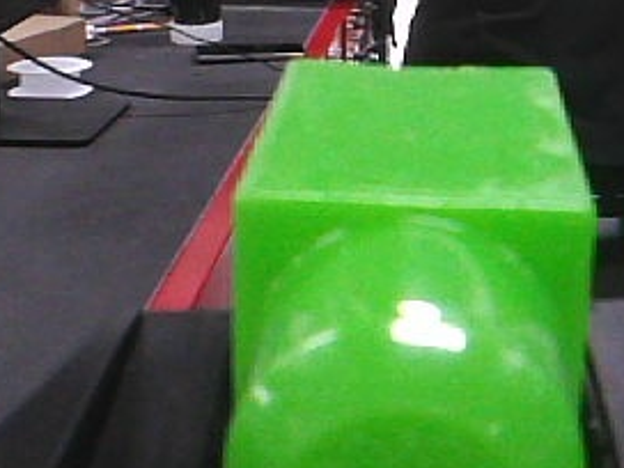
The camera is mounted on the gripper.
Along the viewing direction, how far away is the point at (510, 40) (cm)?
167.2
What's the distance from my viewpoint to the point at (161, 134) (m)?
1.287
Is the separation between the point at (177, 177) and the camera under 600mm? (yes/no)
No
